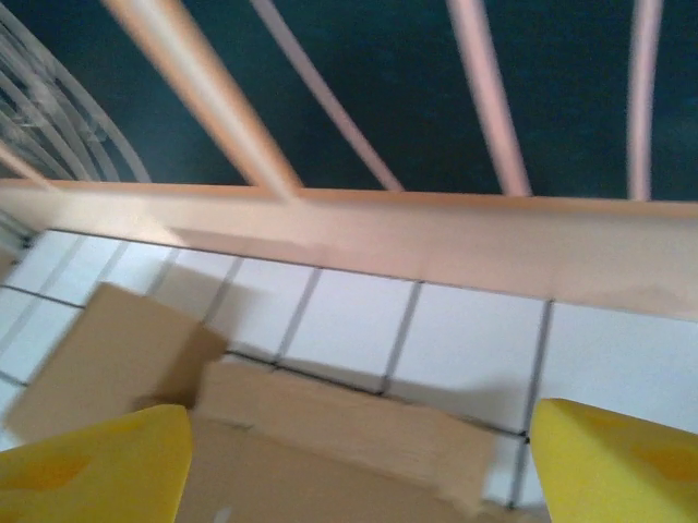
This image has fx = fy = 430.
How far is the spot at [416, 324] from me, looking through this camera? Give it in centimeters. Close to 33.7 cm.
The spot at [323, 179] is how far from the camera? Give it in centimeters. Roughly 28.3 cm from the viewpoint.
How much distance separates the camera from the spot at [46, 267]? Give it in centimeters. 58.9 cm from the camera.
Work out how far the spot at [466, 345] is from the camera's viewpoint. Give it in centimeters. 31.3 cm from the camera.
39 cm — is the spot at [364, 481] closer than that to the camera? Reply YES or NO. YES
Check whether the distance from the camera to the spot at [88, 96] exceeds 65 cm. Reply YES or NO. NO
